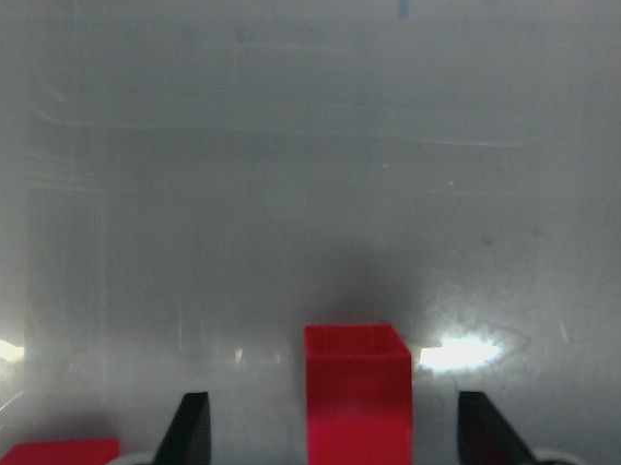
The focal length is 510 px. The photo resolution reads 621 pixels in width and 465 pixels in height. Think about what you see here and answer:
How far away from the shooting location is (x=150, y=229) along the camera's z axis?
17.6cm

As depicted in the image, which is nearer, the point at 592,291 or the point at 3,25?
the point at 3,25

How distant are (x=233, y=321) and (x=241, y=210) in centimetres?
4.0

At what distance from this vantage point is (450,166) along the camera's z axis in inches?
7.08

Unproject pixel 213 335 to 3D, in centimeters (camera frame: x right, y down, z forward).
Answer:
(-3.5, 3.7, 18.1)

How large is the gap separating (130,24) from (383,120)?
0.092 m

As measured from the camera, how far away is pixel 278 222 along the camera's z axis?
0.178 meters

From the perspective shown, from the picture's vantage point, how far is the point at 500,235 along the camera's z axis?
0.183 metres

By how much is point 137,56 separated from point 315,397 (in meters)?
0.126

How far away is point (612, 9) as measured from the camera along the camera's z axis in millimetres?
177

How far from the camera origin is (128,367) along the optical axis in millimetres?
180

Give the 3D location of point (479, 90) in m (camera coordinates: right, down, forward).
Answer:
(0.059, -0.050, 0.178)

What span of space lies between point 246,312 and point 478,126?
0.346 feet

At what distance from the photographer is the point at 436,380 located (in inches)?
7.37

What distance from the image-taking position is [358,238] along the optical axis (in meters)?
0.180

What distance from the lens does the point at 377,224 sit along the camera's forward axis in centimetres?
18.0

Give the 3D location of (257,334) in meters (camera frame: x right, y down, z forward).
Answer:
(-0.019, 0.037, 0.182)

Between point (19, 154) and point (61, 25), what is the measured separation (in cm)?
4.6
